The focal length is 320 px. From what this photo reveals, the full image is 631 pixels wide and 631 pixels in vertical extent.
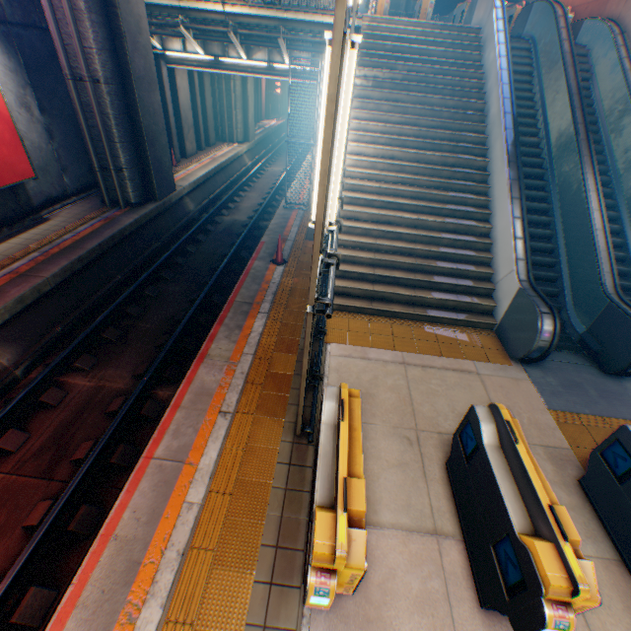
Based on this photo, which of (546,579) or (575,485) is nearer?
(546,579)

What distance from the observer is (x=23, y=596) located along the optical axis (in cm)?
400

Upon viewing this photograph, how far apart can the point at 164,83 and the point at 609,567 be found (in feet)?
68.3

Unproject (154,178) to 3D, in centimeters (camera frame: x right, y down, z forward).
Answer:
(-607, -514, 1188)

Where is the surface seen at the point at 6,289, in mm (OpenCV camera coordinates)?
(-7061, -597, 7207)

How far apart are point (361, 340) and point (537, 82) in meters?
10.8

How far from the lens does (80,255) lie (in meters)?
8.67

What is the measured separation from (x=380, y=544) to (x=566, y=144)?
10767mm

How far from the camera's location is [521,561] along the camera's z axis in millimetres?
2945

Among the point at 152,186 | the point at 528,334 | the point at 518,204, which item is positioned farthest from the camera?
the point at 152,186

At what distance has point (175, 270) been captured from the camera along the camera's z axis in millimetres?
10797

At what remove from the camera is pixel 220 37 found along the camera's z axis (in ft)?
41.2

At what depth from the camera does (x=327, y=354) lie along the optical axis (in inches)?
254

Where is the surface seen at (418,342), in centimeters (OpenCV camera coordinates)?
(227, 60, 696)

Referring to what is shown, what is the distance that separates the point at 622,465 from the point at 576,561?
7.54 ft

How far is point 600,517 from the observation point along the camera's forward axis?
430 cm

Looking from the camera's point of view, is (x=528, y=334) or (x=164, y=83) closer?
(x=528, y=334)

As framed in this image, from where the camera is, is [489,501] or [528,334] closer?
[489,501]

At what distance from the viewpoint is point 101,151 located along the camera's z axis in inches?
421

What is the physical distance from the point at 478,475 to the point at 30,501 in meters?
6.67

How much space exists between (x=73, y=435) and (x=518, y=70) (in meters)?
16.2

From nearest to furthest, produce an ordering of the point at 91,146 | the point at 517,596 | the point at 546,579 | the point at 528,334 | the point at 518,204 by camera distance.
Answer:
the point at 546,579, the point at 517,596, the point at 528,334, the point at 518,204, the point at 91,146

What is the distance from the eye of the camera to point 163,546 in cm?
368
